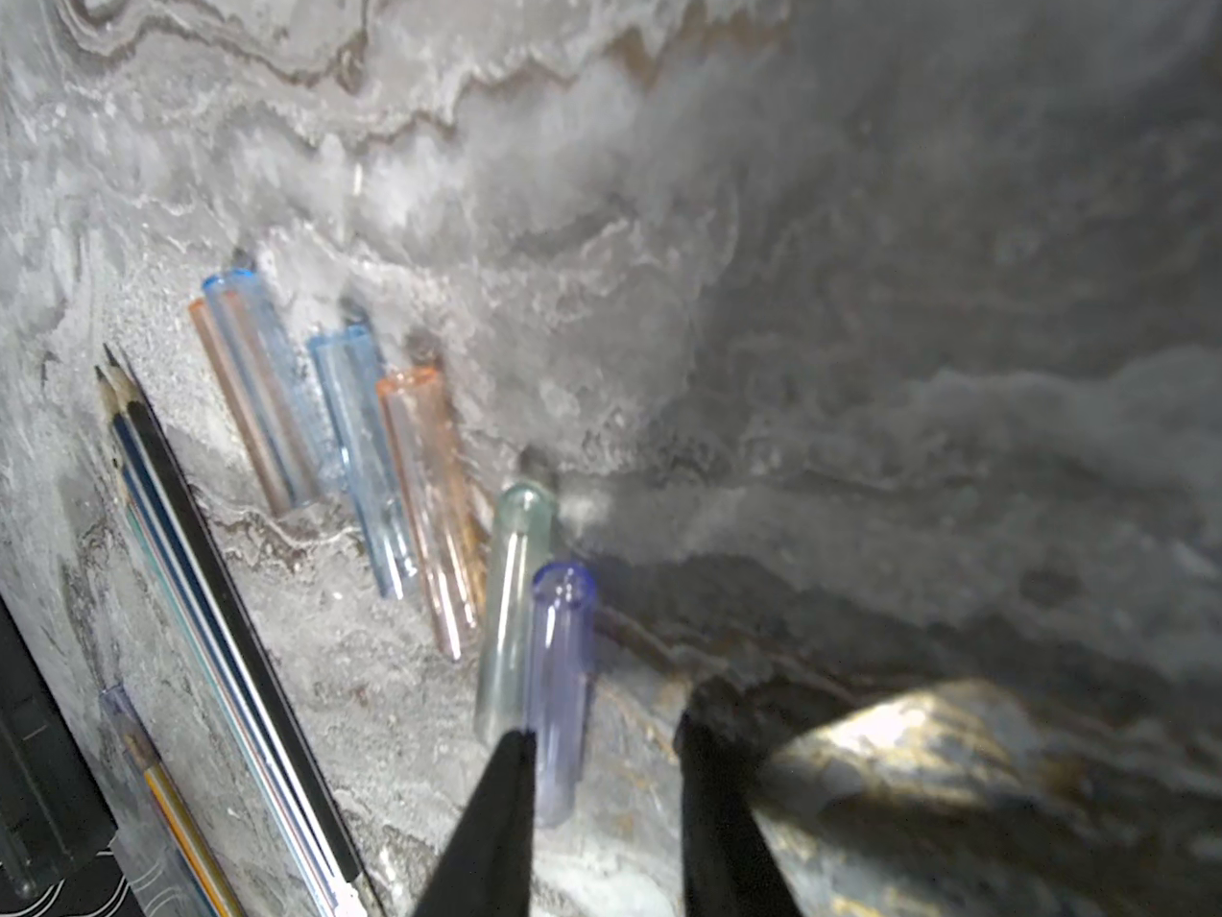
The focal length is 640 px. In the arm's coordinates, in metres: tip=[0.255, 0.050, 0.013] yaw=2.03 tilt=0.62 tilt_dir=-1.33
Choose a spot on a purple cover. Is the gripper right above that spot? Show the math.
Purple cover: at (562, 690)
Going straight down, the gripper lands at: (652, 735)
Gap right in the picture ≈ -0.017 m
Gap up in the picture ≈ 0.002 m
Picture right, in the arm's axes = (cos(yaw), sin(yaw)) = (cos(2.03), sin(2.03)) = (-0.443, 0.896)
Picture up, in the arm's axes = (-sin(yaw), cos(yaw)) = (-0.896, -0.443)
Move = gap right · picture right + gap up · picture up = -0.017 · (-0.443, 0.896) + 0.002 · (-0.896, -0.443) = (0.006, -0.016) m
Goal = tip + move = (0.255, 0.050) + (0.006, -0.016) = (0.261, 0.034) m
Distance to move = √(0.006² + (-0.016)²) = 0.017 m
Lined up (within 0.02 m)? 0.017 < 0.02, so yes
